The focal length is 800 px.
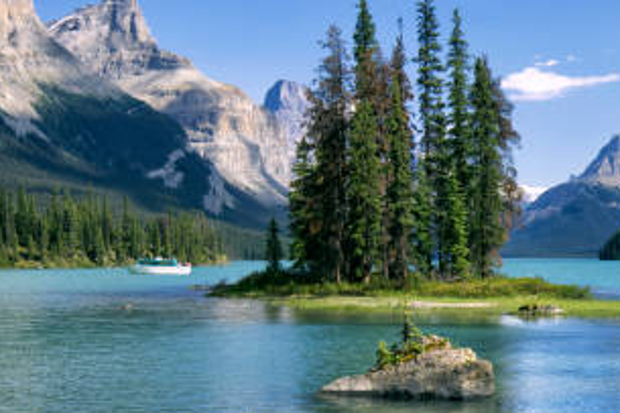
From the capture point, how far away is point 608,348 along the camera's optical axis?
40984mm

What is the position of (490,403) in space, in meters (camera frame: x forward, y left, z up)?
(26.20, -6.13, -6.71)

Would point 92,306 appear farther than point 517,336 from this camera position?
Yes

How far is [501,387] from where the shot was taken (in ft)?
96.7

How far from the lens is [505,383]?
30.4m

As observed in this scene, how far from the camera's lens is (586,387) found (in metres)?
28.9

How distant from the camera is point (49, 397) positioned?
2814 cm

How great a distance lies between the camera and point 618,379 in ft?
100

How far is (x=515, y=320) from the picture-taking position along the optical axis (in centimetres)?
5890

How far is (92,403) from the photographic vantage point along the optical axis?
26778 mm

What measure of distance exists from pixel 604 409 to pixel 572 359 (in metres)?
13.0

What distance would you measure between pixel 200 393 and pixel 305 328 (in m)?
25.2

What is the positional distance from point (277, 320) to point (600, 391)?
115 feet

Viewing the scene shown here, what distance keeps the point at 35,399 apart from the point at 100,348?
15543 millimetres

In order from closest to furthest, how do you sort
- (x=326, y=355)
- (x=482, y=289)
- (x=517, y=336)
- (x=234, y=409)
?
(x=234, y=409)
(x=326, y=355)
(x=517, y=336)
(x=482, y=289)

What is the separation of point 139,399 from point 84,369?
350 inches

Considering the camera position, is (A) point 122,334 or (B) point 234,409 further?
(A) point 122,334

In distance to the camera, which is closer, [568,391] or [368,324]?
[568,391]

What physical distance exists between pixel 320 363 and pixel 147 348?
11.1 meters

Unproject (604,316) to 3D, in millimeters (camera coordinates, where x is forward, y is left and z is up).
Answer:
(61544, -23691, -8811)

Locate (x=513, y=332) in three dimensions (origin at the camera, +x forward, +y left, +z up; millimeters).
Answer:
(49788, -13052, -8110)

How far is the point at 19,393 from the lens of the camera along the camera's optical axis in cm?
2909

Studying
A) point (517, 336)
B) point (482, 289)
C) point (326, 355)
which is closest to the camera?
point (326, 355)
